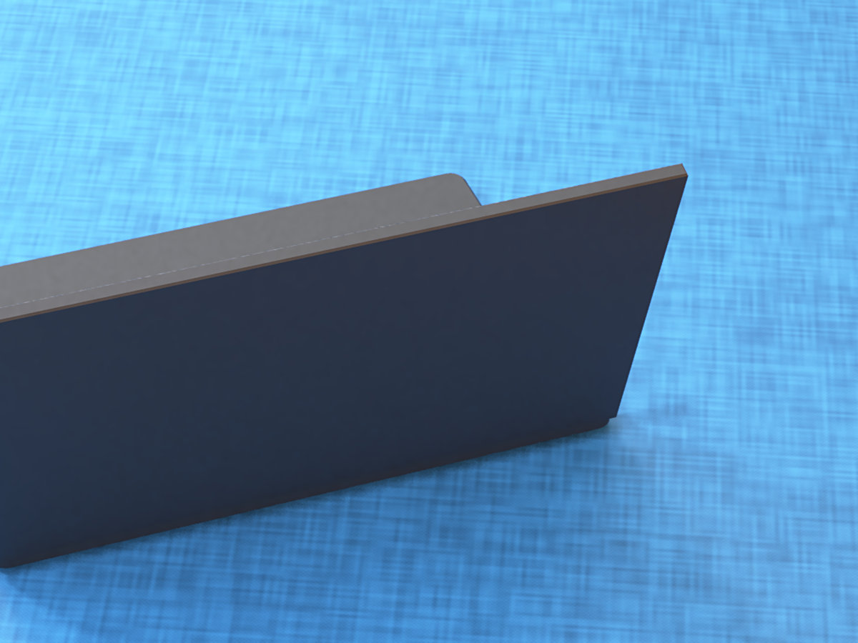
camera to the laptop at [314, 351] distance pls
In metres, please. 1.51
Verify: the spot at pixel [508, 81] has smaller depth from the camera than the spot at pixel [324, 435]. No
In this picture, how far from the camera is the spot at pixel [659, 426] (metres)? 1.67
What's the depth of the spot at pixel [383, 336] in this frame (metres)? 1.52
